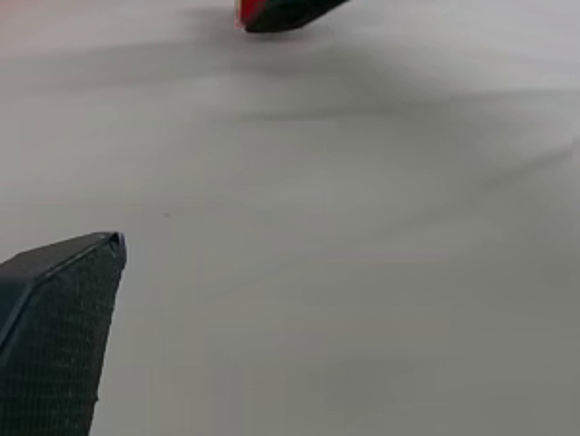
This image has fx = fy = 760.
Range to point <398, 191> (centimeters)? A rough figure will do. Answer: Approx. 31 cm.
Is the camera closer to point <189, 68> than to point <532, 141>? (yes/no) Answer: No.
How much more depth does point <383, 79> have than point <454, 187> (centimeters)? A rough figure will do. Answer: Approx. 8 cm.
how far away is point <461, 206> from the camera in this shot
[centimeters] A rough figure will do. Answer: Approx. 30 cm.
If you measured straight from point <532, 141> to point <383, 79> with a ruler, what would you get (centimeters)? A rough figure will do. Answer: Approx. 9 cm.
